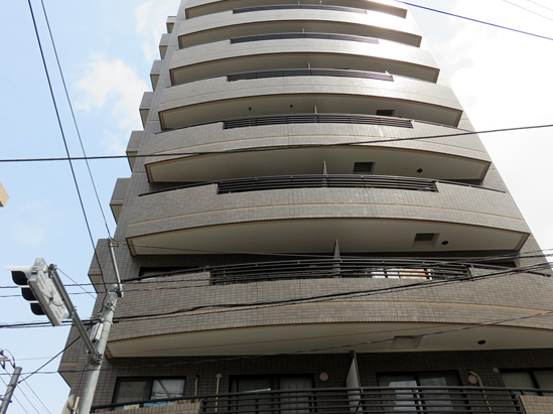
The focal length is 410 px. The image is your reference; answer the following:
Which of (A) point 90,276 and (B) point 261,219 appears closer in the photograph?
(B) point 261,219

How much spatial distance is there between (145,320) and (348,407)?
4880 millimetres

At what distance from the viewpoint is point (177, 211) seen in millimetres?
11989

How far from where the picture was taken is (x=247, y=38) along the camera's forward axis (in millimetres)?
20126

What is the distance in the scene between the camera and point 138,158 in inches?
605

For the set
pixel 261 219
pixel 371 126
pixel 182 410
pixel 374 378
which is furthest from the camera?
pixel 371 126

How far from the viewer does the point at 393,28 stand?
2164cm

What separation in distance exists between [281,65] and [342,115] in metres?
5.54

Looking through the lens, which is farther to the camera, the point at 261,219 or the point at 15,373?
the point at 15,373

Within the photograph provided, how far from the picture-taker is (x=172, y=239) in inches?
461

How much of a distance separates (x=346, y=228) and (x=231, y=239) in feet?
10.9

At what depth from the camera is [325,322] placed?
896 centimetres

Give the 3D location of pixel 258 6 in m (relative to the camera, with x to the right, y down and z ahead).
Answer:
(-1.06, -11.62, 23.70)

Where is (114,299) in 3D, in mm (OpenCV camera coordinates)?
(-2979, 1702, 7443)

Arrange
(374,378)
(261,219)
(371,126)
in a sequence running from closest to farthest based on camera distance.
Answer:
(374,378)
(261,219)
(371,126)

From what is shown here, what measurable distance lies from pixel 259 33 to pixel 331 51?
527 centimetres

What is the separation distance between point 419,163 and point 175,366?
10.1 meters

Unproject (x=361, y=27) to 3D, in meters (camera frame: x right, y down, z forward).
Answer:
(4.39, -9.32, 21.27)

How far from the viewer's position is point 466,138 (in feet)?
49.4

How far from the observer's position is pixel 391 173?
14435 millimetres

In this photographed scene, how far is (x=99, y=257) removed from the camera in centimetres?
1409

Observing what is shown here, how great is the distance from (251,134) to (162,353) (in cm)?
769

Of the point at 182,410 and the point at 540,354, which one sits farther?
the point at 540,354
